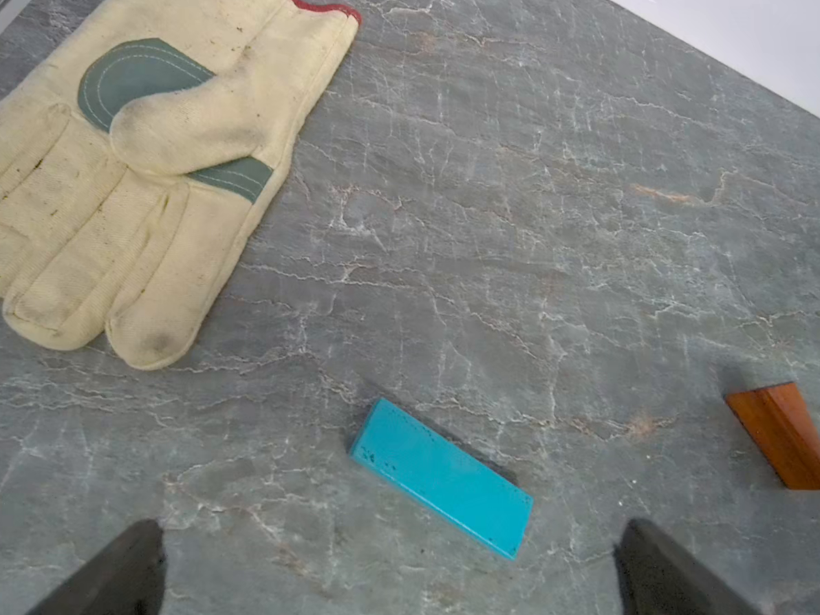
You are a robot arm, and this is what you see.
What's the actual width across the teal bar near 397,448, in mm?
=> 29 millimetres.
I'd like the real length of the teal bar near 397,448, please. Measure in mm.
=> 91 millimetres.
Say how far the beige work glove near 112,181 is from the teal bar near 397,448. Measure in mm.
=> 185 millimetres.
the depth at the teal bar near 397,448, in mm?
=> 221 millimetres.
